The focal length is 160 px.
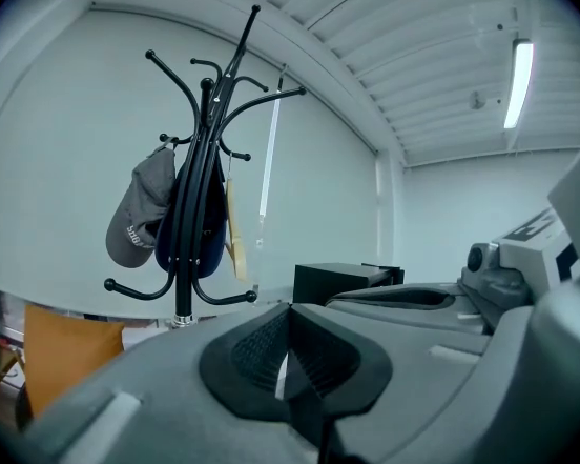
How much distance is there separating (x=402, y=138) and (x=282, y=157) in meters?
2.443

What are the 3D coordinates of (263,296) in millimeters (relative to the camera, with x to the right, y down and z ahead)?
(-155, 373, 878)

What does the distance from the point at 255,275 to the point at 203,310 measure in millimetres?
325

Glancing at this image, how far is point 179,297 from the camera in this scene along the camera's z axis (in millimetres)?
252

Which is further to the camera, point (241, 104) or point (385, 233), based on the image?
point (385, 233)

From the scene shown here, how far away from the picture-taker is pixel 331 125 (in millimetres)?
1367

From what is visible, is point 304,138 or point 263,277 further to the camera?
point 304,138

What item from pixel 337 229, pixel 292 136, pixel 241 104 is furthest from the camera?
pixel 337 229

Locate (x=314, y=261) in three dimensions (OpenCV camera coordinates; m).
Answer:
(0.182, 0.219, 1.155)

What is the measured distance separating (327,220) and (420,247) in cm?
231.9

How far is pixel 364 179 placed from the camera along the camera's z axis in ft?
5.743

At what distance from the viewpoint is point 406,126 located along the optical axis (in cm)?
178.8

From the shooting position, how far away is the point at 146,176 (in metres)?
0.231

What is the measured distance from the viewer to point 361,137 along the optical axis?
177.8 centimetres

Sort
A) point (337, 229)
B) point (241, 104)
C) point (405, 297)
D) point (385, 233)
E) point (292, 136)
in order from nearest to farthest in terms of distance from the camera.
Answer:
point (405, 297) → point (241, 104) → point (292, 136) → point (337, 229) → point (385, 233)

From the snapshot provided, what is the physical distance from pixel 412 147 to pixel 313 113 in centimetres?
227.1

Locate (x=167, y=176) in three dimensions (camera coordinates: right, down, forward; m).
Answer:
(-0.242, -0.109, 0.257)

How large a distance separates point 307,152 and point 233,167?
0.623 metres

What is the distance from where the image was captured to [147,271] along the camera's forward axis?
51.6cm

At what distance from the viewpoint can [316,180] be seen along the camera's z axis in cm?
118.7

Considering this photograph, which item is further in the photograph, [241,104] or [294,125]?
[294,125]

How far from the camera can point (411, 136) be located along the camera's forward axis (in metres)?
1.943

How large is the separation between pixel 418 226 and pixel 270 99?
3165 millimetres
